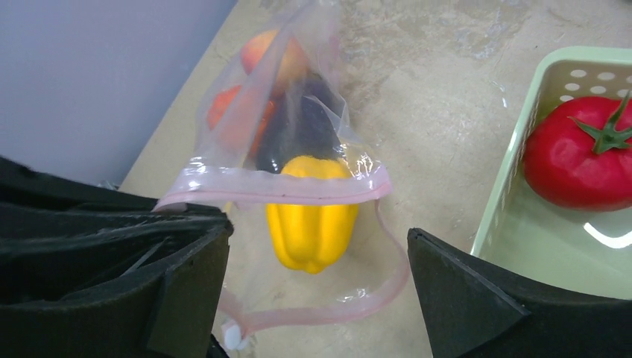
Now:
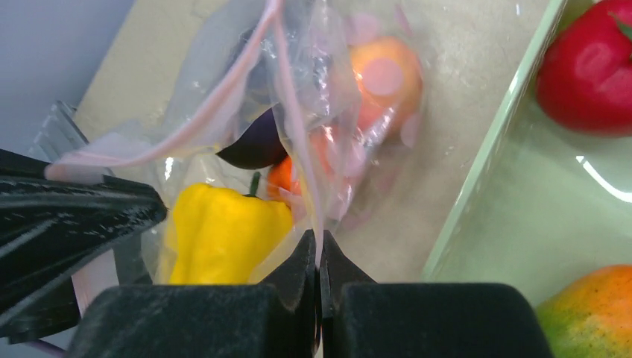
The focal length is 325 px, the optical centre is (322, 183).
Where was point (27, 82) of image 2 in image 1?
[84, 165]
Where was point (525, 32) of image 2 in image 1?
[511, 121]
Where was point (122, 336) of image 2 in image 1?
on the gripper
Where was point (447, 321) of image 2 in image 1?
on the gripper
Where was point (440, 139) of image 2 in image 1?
[447, 213]
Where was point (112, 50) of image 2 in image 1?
[156, 136]
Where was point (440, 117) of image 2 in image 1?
[446, 193]
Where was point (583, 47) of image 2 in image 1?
[555, 141]
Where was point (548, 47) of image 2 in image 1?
[529, 138]
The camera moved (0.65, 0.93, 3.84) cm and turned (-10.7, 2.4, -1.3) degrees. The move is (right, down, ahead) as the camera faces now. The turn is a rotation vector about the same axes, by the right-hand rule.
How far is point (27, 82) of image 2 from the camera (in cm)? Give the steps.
Same point in image 1: (84, 165)
Lens distortion: small
Corrected for the turn = (84, 165) rotated by (10.7, -2.4, 1.3) degrees = (56, 95)
Disparity in x = 56 - 27 = 29 px
Pixels from centre = 56 - 322 = -266 px
Depth = (focal length × move right - pixels from centre × move ahead) / disparity = (325 × 0.65 - (-266) × 3.84) / 29 = (211.25 - (-1021.44)) / 29 = 1232.69 / 29 = 42.5 cm
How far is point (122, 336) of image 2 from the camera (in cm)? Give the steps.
Same point in image 1: it moves with the camera, so can't triangulate
Depth by eye ≈ 3.1 cm
